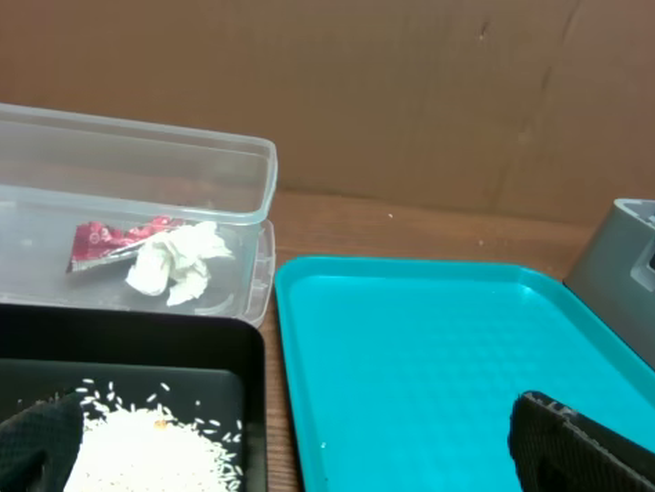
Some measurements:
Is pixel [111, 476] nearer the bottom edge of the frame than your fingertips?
Yes
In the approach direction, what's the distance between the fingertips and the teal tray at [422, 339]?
23.9 centimetres
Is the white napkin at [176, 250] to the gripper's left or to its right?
Left
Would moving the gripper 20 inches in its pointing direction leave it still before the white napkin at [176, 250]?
No
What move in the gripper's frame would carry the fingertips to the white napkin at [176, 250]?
Left: 9.3 centimetres, then down: 7.8 centimetres, then forward: 23.4 centimetres
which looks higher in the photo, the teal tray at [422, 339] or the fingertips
The teal tray at [422, 339]
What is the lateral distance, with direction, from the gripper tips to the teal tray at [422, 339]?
Right: 10.5 centimetres
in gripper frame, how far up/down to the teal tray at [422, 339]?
Down: 16.4 centimetres
